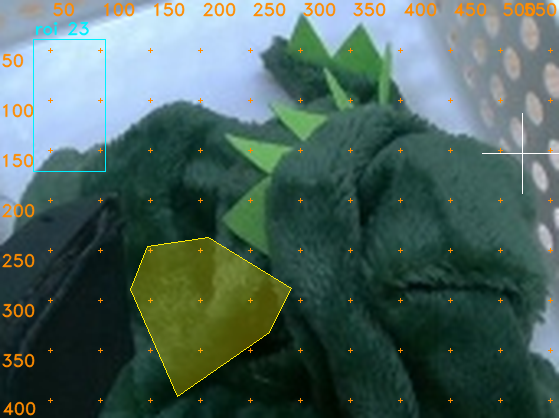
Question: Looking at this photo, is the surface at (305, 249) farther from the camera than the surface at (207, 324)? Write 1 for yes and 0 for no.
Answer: 0

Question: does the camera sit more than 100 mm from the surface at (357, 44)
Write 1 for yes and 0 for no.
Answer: 1

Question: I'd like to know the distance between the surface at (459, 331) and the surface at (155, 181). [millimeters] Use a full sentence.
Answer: The surface at (459, 331) and the surface at (155, 181) sit about 83 mm from each other.

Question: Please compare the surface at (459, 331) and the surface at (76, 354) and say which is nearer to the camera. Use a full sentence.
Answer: In the depth comparison of the surface at (459, 331) and the surface at (76, 354), the closer one is the surface at (76, 354).

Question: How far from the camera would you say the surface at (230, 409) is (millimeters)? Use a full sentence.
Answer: The camera is separated from the surface at (230, 409) by 171 mm.

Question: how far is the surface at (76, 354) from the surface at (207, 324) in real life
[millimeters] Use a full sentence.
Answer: Measured in 3D, the distance from the surface at (207, 324) to the surface at (76, 354) is 70 mm.

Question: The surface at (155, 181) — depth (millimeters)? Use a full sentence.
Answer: From the look of it, the surface at (155, 181) is 172 mm from the camera.

